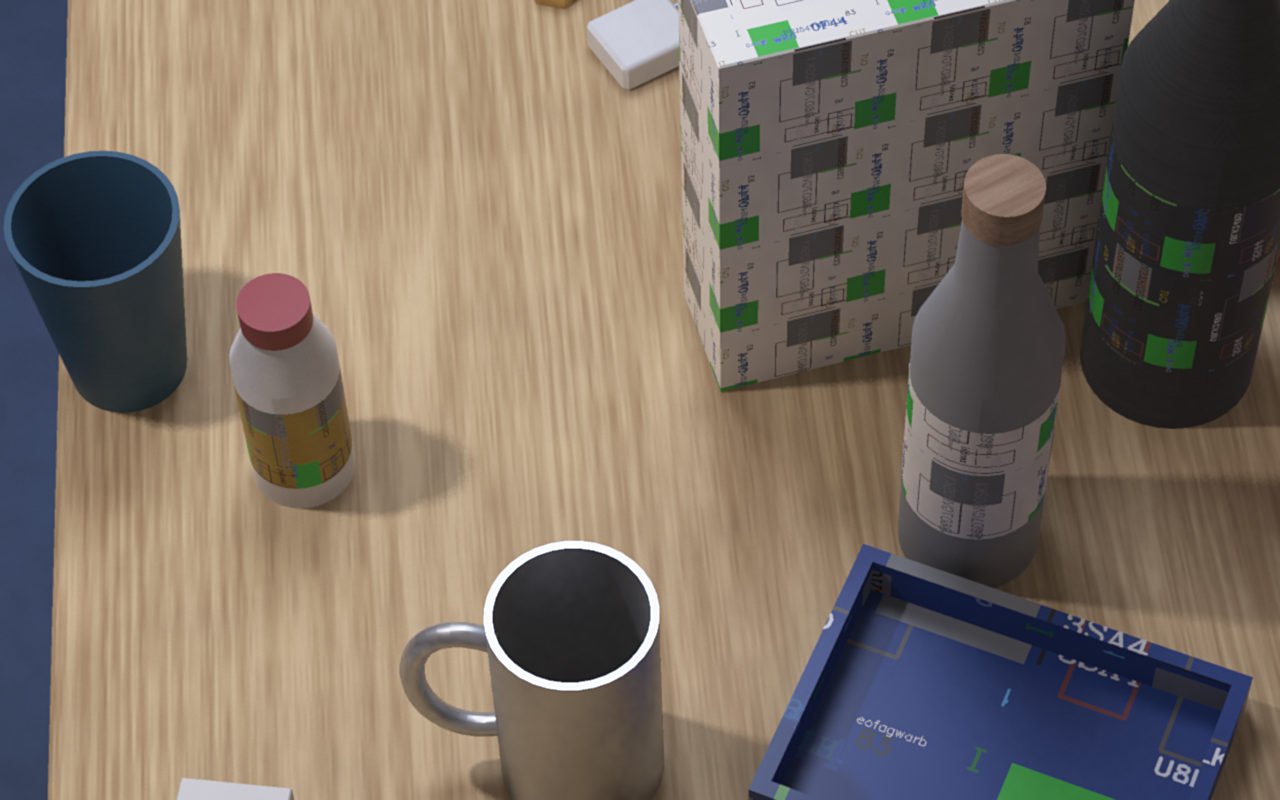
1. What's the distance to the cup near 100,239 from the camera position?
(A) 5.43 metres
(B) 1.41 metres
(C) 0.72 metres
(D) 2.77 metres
(B)
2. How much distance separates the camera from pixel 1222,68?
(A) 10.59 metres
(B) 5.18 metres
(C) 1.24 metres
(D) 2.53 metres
(C)
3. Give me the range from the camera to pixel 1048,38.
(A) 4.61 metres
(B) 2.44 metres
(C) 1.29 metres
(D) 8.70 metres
(C)
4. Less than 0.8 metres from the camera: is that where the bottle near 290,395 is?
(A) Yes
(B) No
(B)
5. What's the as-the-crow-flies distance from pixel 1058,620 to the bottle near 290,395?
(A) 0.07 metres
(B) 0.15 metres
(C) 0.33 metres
(C)
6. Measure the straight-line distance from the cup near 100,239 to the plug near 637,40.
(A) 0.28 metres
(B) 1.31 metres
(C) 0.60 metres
(A)
